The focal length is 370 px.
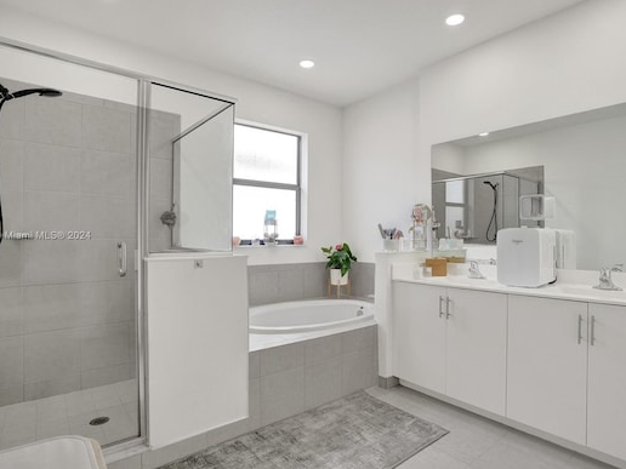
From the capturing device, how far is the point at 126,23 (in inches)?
105

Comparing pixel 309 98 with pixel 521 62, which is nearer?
pixel 521 62

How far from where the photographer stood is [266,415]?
7.69 ft

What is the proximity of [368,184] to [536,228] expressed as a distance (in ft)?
5.93

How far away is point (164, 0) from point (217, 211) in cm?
141

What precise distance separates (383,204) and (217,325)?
222 centimetres

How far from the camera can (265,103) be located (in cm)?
364

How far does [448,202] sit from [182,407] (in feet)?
8.15

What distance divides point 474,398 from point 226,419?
1562 mm

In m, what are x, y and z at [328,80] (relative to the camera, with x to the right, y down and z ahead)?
(0.15, -1.46, 3.54)

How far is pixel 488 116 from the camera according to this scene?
2824mm

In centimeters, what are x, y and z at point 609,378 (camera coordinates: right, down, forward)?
(150, 73, 183)

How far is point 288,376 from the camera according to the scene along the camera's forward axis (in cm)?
246

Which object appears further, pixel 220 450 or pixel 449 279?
pixel 449 279

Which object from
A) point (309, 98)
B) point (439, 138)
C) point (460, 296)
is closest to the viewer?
point (460, 296)

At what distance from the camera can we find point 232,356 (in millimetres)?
2215

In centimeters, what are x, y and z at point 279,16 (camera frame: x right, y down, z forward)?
(-22, -149, 256)

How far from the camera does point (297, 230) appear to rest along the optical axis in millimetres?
4015

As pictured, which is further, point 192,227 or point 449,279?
point 449,279

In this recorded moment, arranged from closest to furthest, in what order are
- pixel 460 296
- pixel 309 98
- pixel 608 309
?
pixel 608 309 < pixel 460 296 < pixel 309 98

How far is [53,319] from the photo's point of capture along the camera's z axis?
1.90 m

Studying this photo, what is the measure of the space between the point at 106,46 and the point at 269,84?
4.52 feet

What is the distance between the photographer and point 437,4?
2.39 metres
